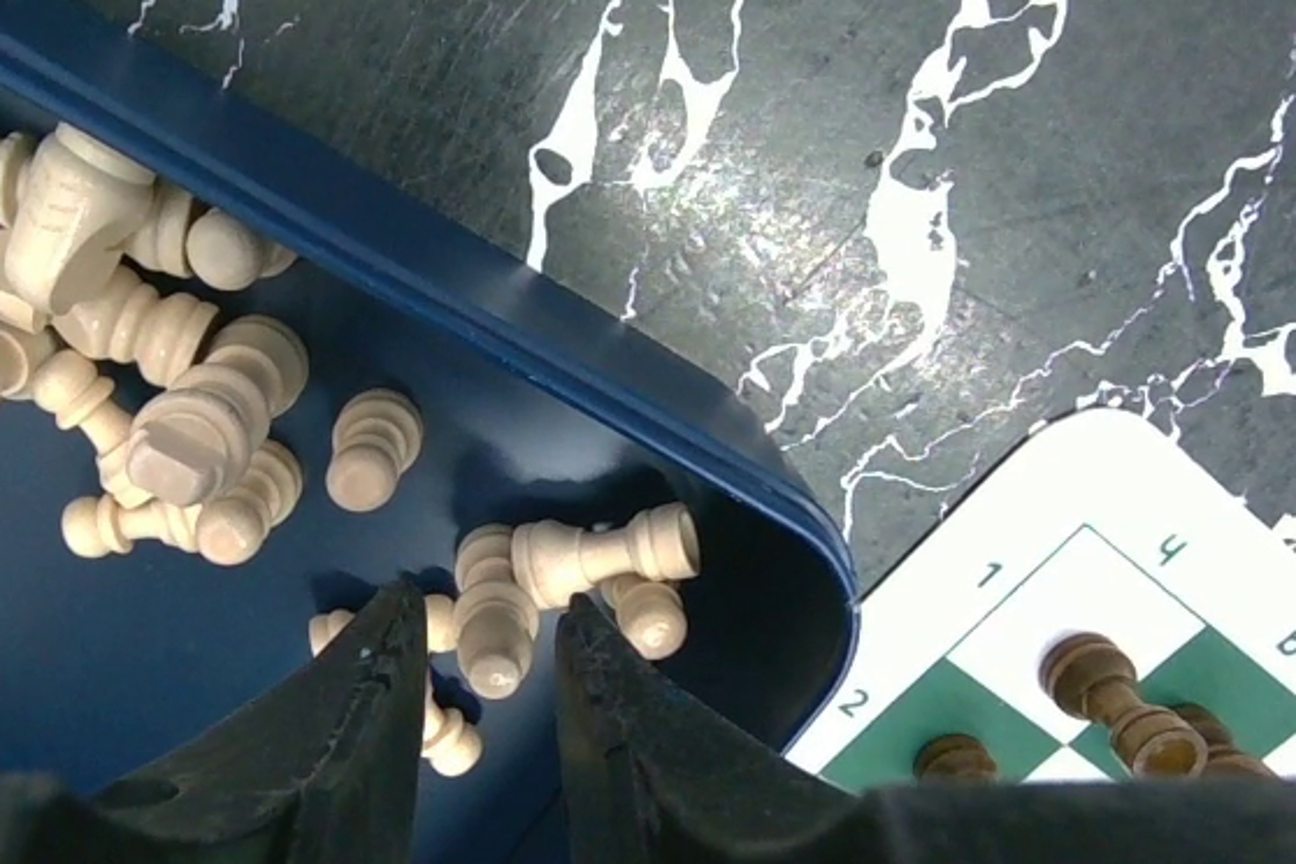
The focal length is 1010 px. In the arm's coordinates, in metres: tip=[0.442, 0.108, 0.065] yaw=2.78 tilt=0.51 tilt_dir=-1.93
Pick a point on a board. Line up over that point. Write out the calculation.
Board: pixel (1097, 540)
Going straight down, the gripper lands at: (490, 503)
Offset right in the picture: about 0.118 m
Offset up in the picture: about -0.009 m
Picture right, in the arm's axes = (cos(yaw), sin(yaw)) = (cos(2.78), sin(2.78)) = (-0.935, 0.354)
Picture up, in the arm's axes = (-sin(yaw), cos(yaw)) = (-0.354, -0.935)
Move = offset right * picture right + offset up * picture up = 0.118 * (-0.935, 0.354) + (-0.009) * (-0.354, -0.935) = (-0.107, 0.050) m
Target = tip + move = (0.442, 0.108) + (-0.107, 0.050) = (0.335, 0.158) m
Distance to move = sqrt((-0.107)^2 + 0.050^2) = 0.118 m
Already lined up (within 0.02 m)? 0.118 >= 0.02, so no
